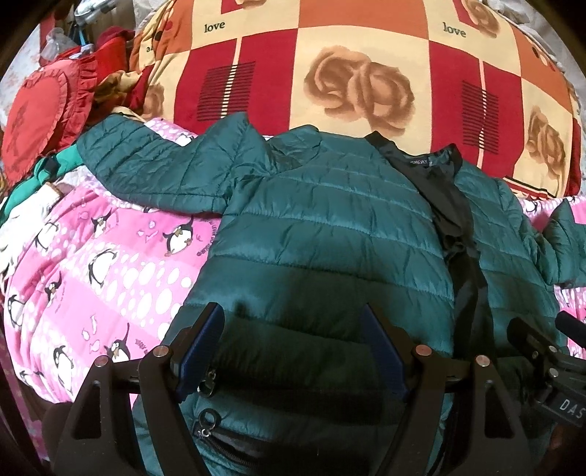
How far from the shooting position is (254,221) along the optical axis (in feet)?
0.63

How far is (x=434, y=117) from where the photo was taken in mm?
304

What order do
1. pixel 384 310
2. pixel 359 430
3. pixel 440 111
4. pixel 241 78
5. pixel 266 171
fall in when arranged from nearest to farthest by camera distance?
1. pixel 359 430
2. pixel 384 310
3. pixel 266 171
4. pixel 440 111
5. pixel 241 78

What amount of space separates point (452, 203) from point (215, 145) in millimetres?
294

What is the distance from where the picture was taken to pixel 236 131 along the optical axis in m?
0.24

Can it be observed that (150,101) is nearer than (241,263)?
No

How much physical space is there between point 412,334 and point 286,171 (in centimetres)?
19.4

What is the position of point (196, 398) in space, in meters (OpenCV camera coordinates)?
(-0.061, 0.096, 0.109)

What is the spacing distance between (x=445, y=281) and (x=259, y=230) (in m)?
0.17

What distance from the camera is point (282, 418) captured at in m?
0.10

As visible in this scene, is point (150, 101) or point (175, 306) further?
point (150, 101)

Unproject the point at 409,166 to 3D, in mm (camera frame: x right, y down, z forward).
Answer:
(171, -117, 285)

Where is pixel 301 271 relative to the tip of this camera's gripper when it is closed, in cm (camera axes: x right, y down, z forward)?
(0.7, -1.6, 3.6)

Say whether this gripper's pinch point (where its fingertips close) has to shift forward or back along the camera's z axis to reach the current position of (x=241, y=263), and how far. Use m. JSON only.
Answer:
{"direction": "forward", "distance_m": 0.039}

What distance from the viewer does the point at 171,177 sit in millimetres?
221

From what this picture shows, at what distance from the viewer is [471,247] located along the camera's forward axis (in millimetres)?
183

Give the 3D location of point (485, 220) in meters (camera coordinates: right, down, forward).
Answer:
(0.276, -0.036, 0.235)

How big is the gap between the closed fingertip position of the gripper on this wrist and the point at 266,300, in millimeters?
28

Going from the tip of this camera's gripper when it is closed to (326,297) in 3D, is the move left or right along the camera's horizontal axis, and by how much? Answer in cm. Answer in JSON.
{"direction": "right", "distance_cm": 2.3}

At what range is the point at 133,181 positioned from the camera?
253 millimetres

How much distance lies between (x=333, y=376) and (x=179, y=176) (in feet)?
0.78

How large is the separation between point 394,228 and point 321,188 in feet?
0.27

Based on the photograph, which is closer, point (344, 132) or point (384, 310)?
point (384, 310)

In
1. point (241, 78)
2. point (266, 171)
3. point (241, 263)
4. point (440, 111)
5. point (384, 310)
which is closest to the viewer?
point (384, 310)

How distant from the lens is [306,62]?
31.9 centimetres

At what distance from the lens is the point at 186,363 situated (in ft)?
0.22

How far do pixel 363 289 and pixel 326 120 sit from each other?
0.32 metres
